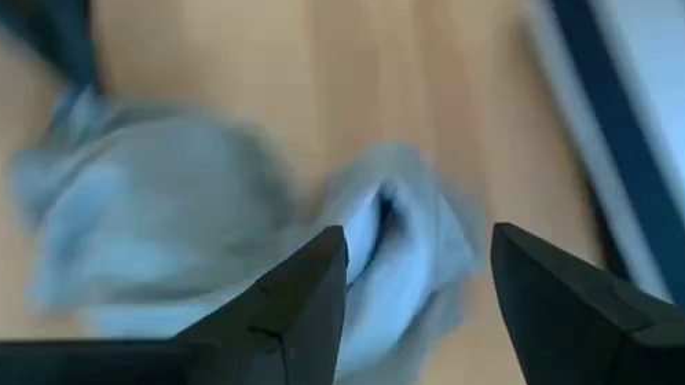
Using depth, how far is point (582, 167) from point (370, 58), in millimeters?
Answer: roughly 226 mm
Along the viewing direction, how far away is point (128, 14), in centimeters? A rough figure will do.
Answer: roughly 32 cm
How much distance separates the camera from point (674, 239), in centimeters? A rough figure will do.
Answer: roughly 32 cm
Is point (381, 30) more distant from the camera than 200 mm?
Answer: yes
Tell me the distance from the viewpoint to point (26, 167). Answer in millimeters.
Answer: roughly 291 mm
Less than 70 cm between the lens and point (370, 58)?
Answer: yes
